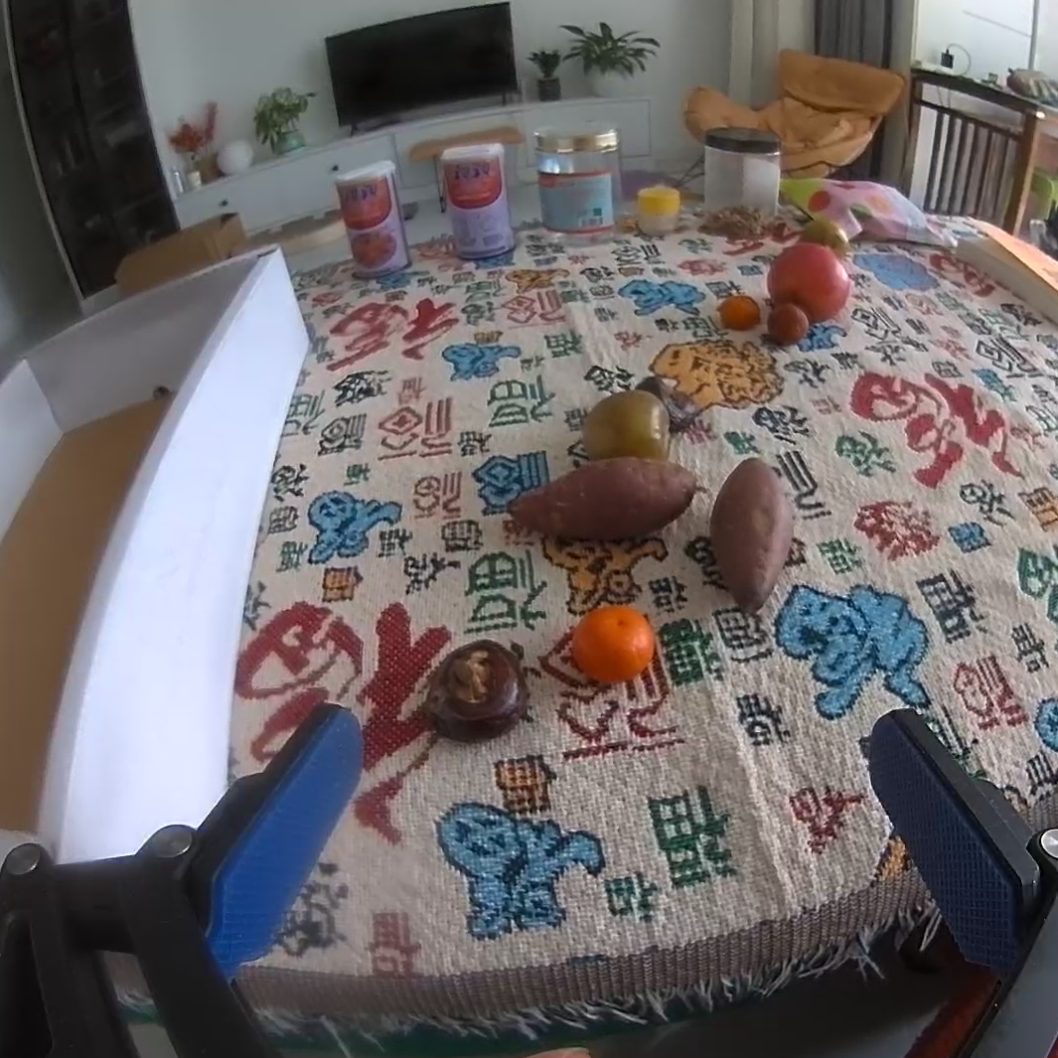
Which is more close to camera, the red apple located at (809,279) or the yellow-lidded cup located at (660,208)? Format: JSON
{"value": "red apple"}
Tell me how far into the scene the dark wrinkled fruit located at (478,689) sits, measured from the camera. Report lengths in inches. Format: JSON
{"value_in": 9.1}
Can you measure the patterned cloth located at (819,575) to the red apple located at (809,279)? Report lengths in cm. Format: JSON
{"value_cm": 26.4}
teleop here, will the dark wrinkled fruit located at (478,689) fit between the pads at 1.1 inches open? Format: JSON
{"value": false}
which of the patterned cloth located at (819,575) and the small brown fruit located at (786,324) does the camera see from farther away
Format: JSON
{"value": "small brown fruit"}
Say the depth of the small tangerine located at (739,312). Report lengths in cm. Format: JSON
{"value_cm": 44.8}
